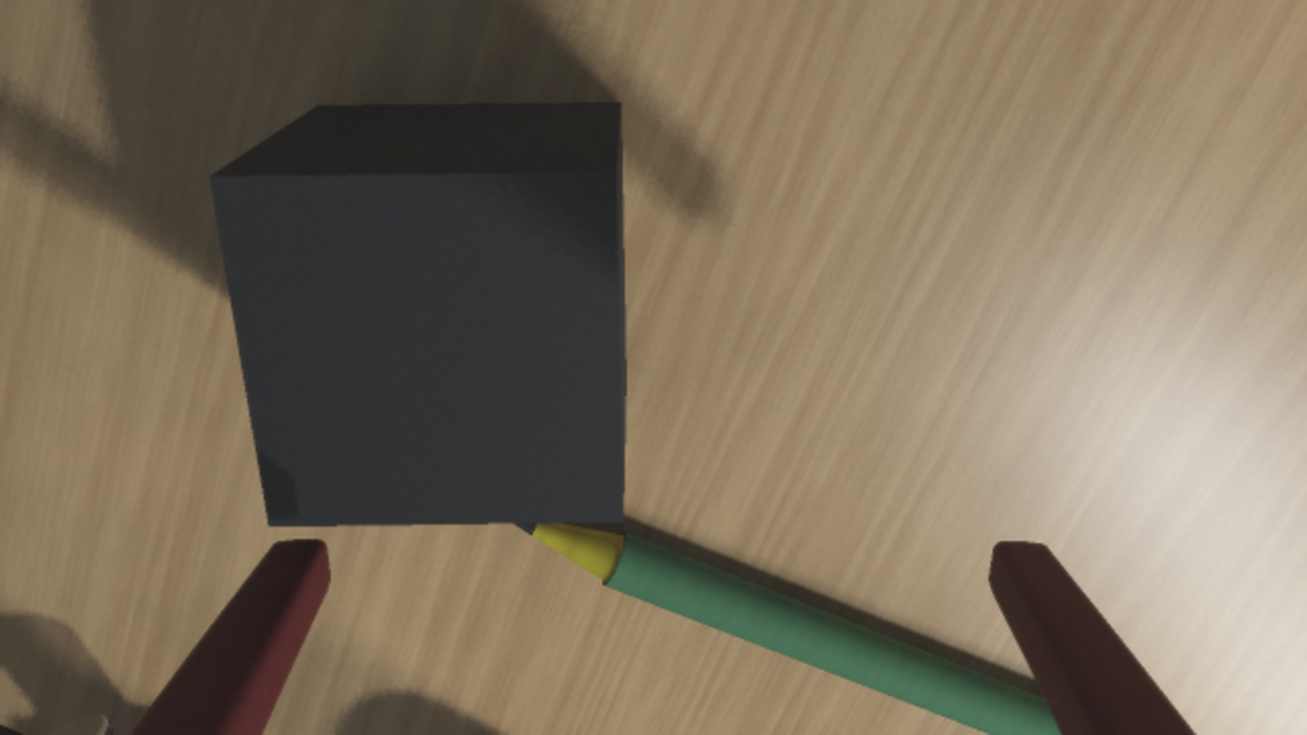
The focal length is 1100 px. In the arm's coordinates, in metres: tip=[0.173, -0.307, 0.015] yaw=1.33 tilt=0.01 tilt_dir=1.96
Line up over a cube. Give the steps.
Cube: pixel (433, 313)
Going straight down, the gripper lands at: (654, 382)
Offset right in the picture: about -0.028 m
Offset up in the picture: about 0.030 m
Picture right, in the arm's axes = (cos(yaw), sin(yaw)) = (cos(1.33), sin(1.33)) = (0.238, 0.971)
Picture up, in the arm's axes = (-sin(yaw), cos(yaw)) = (-0.971, 0.238)
Move = offset right * picture right + offset up * picture up = -0.028 * (0.238, 0.971) + 0.030 * (-0.971, 0.238) = (-0.036, -0.020) m
Target = tip + move = (0.173, -0.307) + (-0.036, -0.020) = (0.137, -0.327) m
Length of the move = sqrt((-0.036)^2 + (-0.020)^2) = 0.041 m
Lined up before the move (within 0.02 m)? 0.041 >= 0.02, so no
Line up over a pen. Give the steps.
Pen: pixel (799, 629)
Going straight down, the gripper lands at: (654, 382)
Offset right in the picture: about 0.026 m
Offset up in the picture: about -0.045 m
Picture right, in the arm's axes = (cos(yaw), sin(yaw)) = (cos(1.33), sin(1.33)) = (0.238, 0.971)
Picture up, in the arm's axes = (-sin(yaw), cos(yaw)) = (-0.971, 0.238)
Move = offset right * picture right + offset up * picture up = 0.026 * (0.238, 0.971) + (-0.045) * (-0.971, 0.238) = (0.050, 0.015) m
Target = tip + move = (0.173, -0.307) + (0.050, 0.015) = (0.223, -0.292) m
Length of the move = sqrt(0.050^2 + 0.015^2) = 0.052 m
Lined up before the move (within 0.02 m)? 0.052 >= 0.02, so no
